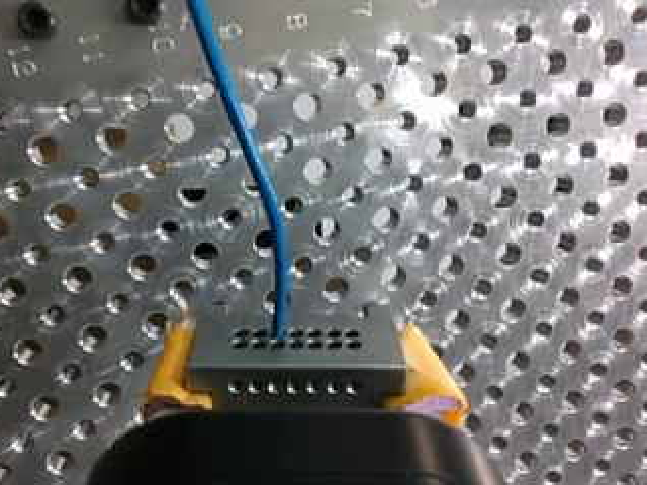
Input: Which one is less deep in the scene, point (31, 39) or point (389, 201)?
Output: point (31, 39)
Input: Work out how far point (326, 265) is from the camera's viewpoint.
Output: approximately 200 mm
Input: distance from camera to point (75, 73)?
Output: approximately 175 mm
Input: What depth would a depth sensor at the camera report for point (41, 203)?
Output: approximately 180 mm
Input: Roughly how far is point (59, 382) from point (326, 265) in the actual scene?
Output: approximately 94 mm
